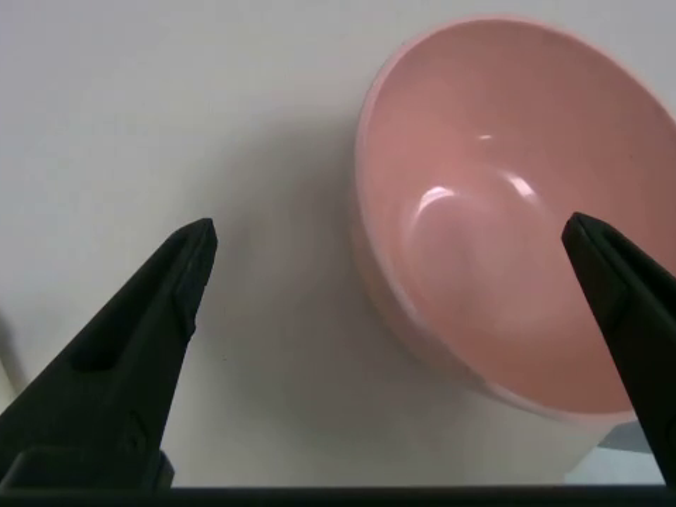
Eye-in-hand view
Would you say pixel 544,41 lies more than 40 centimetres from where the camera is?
no
